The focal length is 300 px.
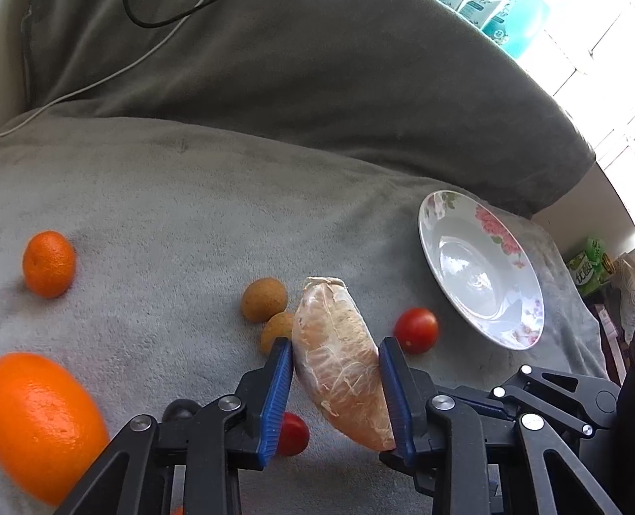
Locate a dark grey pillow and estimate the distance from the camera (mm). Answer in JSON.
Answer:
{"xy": [293, 64], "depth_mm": 238}

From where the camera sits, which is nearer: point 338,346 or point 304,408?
point 338,346

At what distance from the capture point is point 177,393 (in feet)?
0.43

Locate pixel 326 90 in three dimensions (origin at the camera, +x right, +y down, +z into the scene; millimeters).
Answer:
(7, -165, 266)

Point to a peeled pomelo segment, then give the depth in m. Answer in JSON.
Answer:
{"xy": [338, 364], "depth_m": 0.108}

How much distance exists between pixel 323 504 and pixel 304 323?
0.10 metres

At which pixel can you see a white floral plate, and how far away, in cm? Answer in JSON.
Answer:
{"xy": [515, 315], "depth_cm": 25.1}

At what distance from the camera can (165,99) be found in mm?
233

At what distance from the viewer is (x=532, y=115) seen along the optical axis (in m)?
0.29

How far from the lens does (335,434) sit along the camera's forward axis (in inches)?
5.82

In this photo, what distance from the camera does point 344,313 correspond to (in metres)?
0.12

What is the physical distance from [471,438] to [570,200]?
0.66m

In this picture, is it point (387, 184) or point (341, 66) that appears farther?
point (387, 184)

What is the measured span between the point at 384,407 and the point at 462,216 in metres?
0.25

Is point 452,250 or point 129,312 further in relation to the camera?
point 452,250

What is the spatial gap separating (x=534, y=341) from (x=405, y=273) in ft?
0.47

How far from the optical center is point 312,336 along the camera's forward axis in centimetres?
11.1

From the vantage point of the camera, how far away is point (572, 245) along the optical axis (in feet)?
2.00

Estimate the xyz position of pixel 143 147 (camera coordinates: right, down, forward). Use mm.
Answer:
(-143, -90, 205)

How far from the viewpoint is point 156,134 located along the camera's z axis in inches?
8.58
